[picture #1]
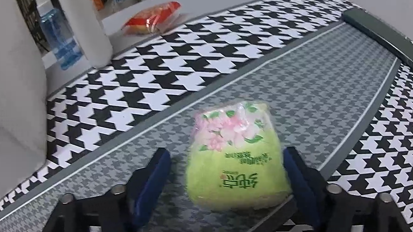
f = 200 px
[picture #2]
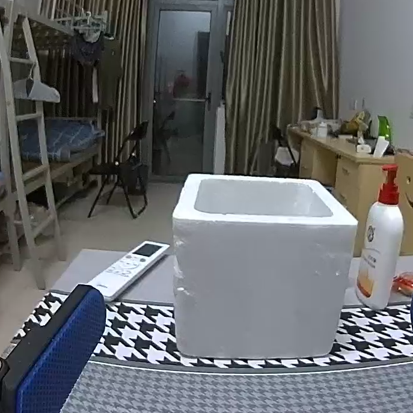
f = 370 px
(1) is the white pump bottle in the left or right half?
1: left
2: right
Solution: 2
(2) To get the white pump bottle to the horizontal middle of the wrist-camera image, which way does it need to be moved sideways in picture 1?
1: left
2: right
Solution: 2
